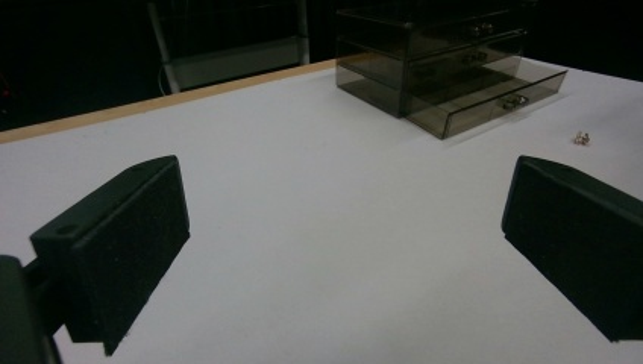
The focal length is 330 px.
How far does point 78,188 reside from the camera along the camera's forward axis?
0.306 m

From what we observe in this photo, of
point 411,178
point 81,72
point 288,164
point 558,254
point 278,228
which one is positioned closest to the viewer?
point 558,254

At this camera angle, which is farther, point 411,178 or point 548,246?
point 411,178

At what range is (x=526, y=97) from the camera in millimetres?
403

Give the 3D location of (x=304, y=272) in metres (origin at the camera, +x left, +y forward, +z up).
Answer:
(0.012, 0.220, -0.060)

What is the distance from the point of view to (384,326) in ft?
0.612

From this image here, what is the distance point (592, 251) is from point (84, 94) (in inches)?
79.75

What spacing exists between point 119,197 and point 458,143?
1.127ft

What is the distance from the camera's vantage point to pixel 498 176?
0.299m

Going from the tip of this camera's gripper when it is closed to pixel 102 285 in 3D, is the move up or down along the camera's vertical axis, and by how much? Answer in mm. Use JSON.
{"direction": "down", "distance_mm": 16}

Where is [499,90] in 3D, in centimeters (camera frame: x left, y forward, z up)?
(-25.0, 45.9, 12.9)

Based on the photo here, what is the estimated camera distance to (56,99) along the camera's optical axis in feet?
5.172

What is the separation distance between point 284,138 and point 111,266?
0.318m

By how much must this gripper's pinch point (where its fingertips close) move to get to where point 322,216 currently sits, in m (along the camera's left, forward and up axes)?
(0.009, 0.153, -0.025)

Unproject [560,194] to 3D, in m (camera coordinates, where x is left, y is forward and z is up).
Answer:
(-0.055, 0.075, -0.003)

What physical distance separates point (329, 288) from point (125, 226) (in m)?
0.163

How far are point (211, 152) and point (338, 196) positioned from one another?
15.5 cm

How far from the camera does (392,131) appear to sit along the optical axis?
1.240ft

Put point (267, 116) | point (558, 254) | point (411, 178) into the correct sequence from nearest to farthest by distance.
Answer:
1. point (558, 254)
2. point (411, 178)
3. point (267, 116)

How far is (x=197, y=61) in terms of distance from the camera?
163.3 centimetres

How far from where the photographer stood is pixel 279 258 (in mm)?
230

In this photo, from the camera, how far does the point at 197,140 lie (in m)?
0.375

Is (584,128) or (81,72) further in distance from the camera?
(81,72)

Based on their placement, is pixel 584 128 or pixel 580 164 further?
pixel 584 128

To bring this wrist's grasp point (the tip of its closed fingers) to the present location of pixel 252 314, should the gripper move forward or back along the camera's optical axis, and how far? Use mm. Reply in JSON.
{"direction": "forward", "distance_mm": 84}

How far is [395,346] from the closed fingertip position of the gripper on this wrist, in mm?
112

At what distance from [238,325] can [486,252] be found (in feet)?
0.558
